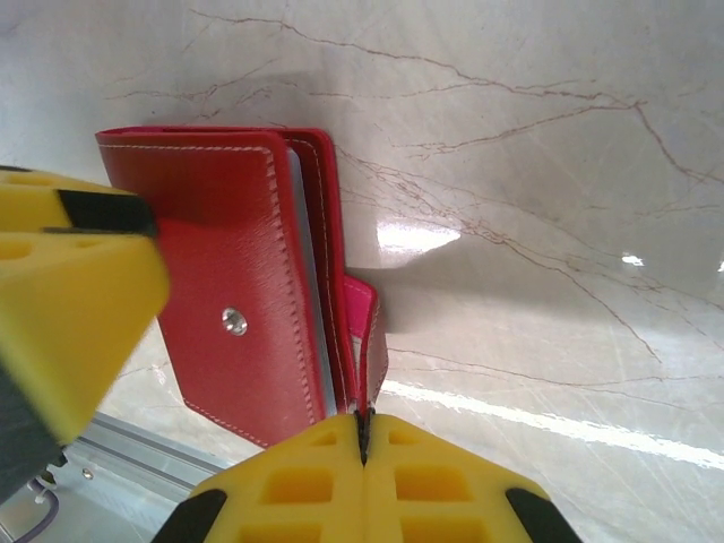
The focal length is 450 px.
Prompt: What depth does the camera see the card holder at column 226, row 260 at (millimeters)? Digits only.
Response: 120

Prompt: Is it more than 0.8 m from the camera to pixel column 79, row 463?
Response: No

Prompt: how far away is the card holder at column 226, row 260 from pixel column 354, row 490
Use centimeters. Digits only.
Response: 7.5

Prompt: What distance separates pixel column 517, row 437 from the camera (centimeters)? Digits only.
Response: 13.2

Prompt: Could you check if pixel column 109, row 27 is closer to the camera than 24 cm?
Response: Yes

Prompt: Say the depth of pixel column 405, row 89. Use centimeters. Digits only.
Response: 9.8

